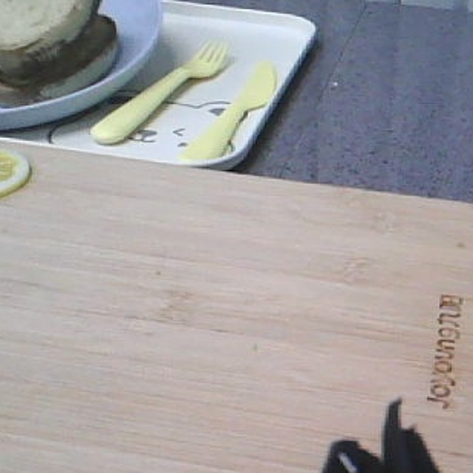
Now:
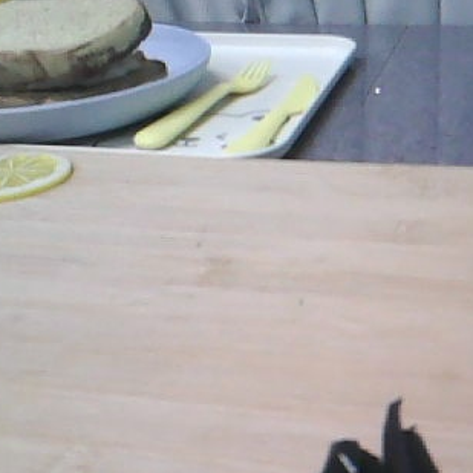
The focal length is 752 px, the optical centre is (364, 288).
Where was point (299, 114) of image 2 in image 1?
[257, 110]
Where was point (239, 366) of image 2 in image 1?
[197, 419]
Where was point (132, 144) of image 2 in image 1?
[89, 137]
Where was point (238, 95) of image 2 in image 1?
[196, 80]
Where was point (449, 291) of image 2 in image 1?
[391, 344]
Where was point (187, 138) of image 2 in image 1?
[144, 131]
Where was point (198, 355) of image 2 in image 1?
[158, 405]
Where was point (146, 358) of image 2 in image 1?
[109, 406]
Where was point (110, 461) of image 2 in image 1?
out of view
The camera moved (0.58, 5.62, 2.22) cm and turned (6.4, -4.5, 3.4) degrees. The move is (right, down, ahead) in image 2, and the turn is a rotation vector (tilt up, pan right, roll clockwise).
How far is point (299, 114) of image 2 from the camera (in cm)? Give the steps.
Match in image 1: (257, 110)
Lens distortion: small
With the camera's turn undone = (257, 110) rotated by (-6.4, 4.5, -3.4) degrees = (311, 203)
Disparity in y = 203 - 114 = 89 px
Pixels from centre = 203 - 288 = -85 px
Depth = (focal length · move down - pixels from centre · move ahead) / disparity = (752 · 5.62 - (-85) · 2.22) / 89 = (4226.24 - (-188.7)) / 89 = 4414.94 / 89 = 49.6 cm
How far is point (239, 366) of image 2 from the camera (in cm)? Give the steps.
Match in image 1: (197, 419)
Lens distortion: small
With the camera's turn undone = (197, 419) rotated by (-6.4, 4.5, -3.4) degrees = (265, 513)
Disparity in y = 513 - 366 = 147 px
Pixels from centre = 513 - 288 = 225 px
Depth = (focal length · move down - pixels from centre · move ahead) / disparity = (752 · 5.62 - 225 · 2.22) / 147 = (4226.24 - 499.5) / 147 = 3726.74 / 147 = 25.4 cm
